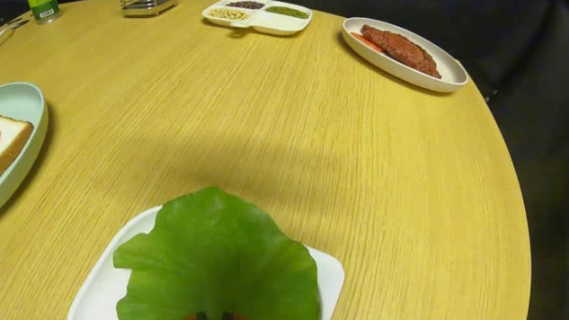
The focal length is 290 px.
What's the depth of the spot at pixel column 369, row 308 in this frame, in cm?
16.3
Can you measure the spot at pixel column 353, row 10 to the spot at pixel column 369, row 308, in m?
0.624
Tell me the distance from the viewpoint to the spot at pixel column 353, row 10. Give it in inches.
21.6
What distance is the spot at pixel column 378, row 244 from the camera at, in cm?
19.6
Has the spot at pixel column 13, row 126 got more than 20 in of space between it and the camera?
no
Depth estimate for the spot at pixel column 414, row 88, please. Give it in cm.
35.4
